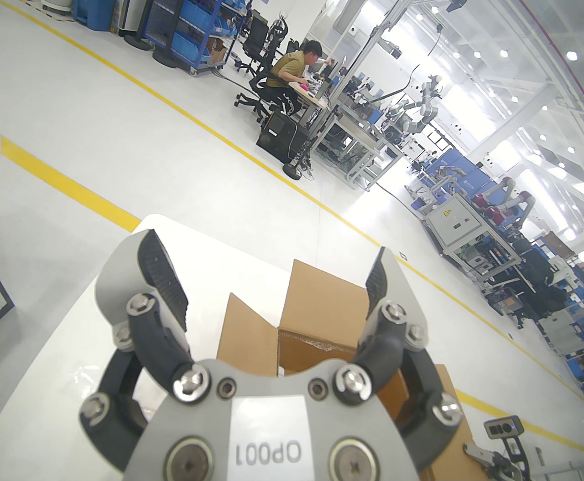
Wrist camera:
Camera-to-box at x=320, y=301 range? Round it. Spell it out. forty-one centimetres
Camera-to-pixel x=58, y=329 range? Round it. Spell it out. thirty-two centimetres
Camera-to-pixel x=72, y=162 range? Round it. Spell it out. one hundred twenty centimetres
Camera-to-pixel x=89, y=132 range? Round it. Spell it out. one hundred forty centimetres
Camera-to-pixel x=509, y=144 range? Round it. Spell it out. five hundred forty-three centimetres
Camera-to-pixel x=419, y=126 range? Round it. Spell it out. three hundred twenty-four centimetres
